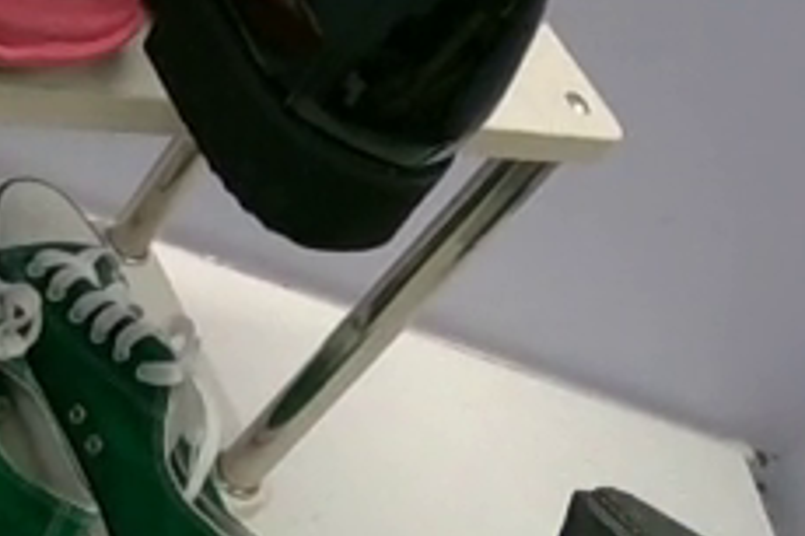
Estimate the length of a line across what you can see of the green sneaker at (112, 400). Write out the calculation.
True span ~ 7.5 cm
Opposite edges: (35, 425), (192, 375)
Span in pixels = sqrt((192 - 35)**2 + (425 - 375)**2) = 165 px
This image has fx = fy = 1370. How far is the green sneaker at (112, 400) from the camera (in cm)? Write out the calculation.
Distance = focal length * true span / span in pixels = 1370 * 7.5 / 165 = 62.3 cm
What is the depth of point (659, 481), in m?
1.05
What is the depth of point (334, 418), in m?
0.90
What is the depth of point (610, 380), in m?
1.07
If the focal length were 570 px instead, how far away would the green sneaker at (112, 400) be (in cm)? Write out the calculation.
Distance = focal length * true span / span in pixels = 570 * 7.5 / 165 = 25.9 cm
